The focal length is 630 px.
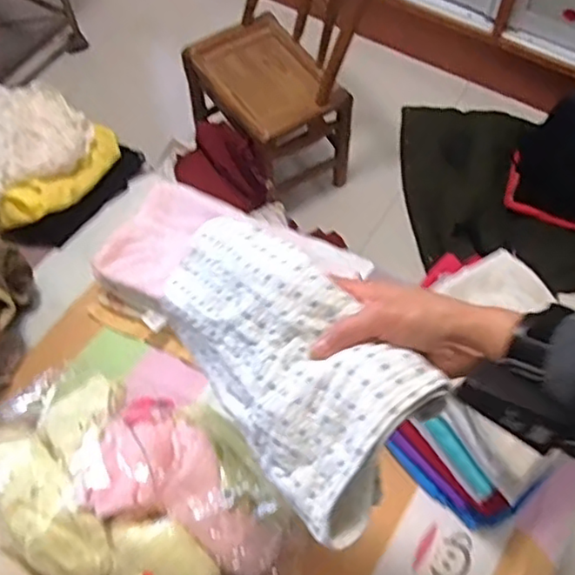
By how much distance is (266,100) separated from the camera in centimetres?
182.7

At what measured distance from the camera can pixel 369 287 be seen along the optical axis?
1.578ft

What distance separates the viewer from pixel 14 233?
116.5cm

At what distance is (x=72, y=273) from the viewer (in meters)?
1.085

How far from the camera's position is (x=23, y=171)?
1143mm

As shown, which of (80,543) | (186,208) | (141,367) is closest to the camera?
(80,543)

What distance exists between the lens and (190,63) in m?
1.946

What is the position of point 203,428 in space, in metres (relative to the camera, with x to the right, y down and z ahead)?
(-0.098, 0.168, 0.741)

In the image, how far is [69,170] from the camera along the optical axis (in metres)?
1.151

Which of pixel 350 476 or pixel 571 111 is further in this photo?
pixel 571 111

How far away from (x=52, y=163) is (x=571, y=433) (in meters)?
1.008

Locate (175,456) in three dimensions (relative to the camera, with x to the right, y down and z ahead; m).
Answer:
(-0.126, 0.191, 0.705)

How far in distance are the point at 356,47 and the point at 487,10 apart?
1.581 feet

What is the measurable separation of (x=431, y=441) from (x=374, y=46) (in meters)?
1.929

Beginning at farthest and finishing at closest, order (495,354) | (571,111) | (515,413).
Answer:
1. (571,111)
2. (495,354)
3. (515,413)

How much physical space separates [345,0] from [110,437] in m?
1.541

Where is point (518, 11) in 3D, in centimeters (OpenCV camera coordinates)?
(76.1, -89.6, 212.6)

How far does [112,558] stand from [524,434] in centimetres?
49.3

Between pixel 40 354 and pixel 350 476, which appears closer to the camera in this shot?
pixel 350 476

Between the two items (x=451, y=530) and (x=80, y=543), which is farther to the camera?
(x=451, y=530)

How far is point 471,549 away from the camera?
2.521ft

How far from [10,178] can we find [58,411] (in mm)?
522

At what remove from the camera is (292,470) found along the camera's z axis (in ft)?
1.451
